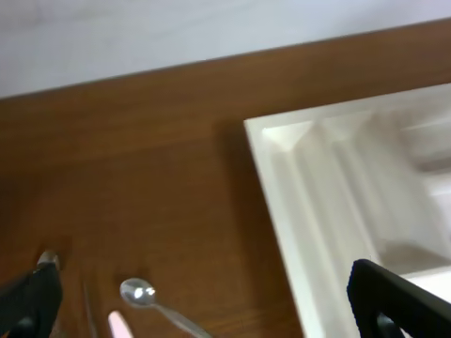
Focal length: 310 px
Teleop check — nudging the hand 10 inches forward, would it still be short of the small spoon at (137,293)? no
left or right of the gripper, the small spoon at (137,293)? left
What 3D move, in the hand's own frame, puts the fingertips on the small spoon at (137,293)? 3.2 inches left, then 8.3 inches down, then 7.2 inches forward
